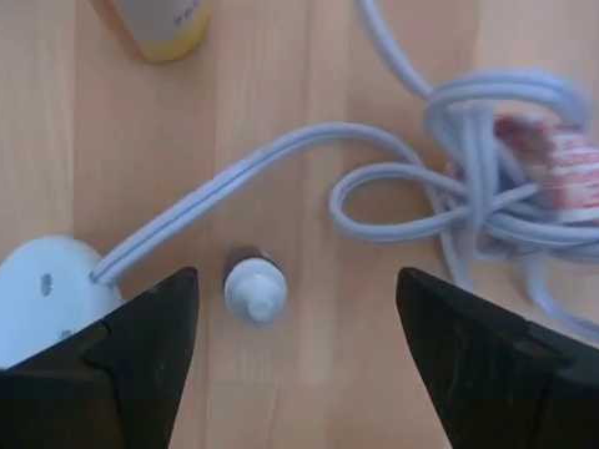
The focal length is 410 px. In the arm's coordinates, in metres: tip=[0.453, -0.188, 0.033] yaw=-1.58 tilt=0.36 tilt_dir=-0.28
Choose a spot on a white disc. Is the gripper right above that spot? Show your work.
White disc: pixel (29, 299)
Going straight down, the gripper lands at: (292, 293)
Error right in the picture ≈ -0.074 m
Error up in the picture ≈ -0.004 m
Picture right, in the arm's axes = (cos(yaw), sin(yaw)) = (cos(-1.58), sin(-1.58)) = (-0.009, -1.000)
Picture up, in the arm's axes = (-sin(yaw), cos(yaw)) = (1.000, -0.009)
Move = error right × picture right + error up × picture up = -0.074 × (-0.009, -1.000) + (-0.004) × (1.000, -0.009) = (-0.003, 0.074) m
Goal = tip + move = (0.453, -0.188) + (-0.003, 0.074) = (0.450, -0.114) m
Length of the move = √((-0.003)² + 0.074²) = 0.074 m
Lined up (within 0.02 m)? 0.074 ≥ 0.02, so no
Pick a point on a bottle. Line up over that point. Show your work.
Bottle: pixel (255, 288)
Going straight down, the gripper lands at: (292, 293)
Error right in the picture ≈ -0.010 m
Error up in the picture ≈ 0.002 m
Picture right, in the arm's axes = (cos(yaw), sin(yaw)) = (cos(-1.58), sin(-1.58)) = (-0.009, -1.000)
Picture up, in the arm's axes = (-sin(yaw), cos(yaw)) = (1.000, -0.009)
Move = error right × picture right + error up × picture up = -0.010 × (-0.009, -1.000) + 0.002 × (1.000, -0.009) = (0.002, 0.010) m
Goal = tip + move = (0.453, -0.188) + (0.002, 0.010) = (0.455, -0.178) m
Length of the move = √(0.002² + 0.010²) = 0.010 m
Lined up to begin with (within 0.02 m)? 0.010 < 0.02, so yes
